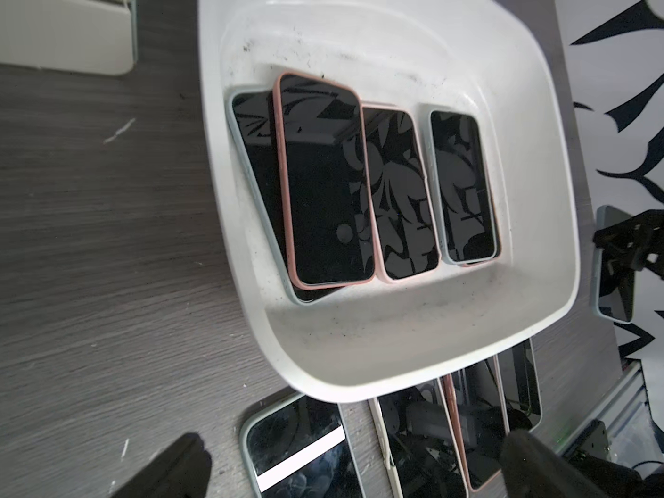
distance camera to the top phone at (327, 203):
236 millimeters.
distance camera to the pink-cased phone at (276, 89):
222 millimeters.
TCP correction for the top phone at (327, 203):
Left 16 millimeters, then up 25 millimeters.
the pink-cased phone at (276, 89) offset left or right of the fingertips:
Left 50 millimeters.
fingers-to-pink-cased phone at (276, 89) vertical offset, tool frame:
Up 96 millimeters.
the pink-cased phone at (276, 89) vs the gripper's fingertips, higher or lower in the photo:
Higher.
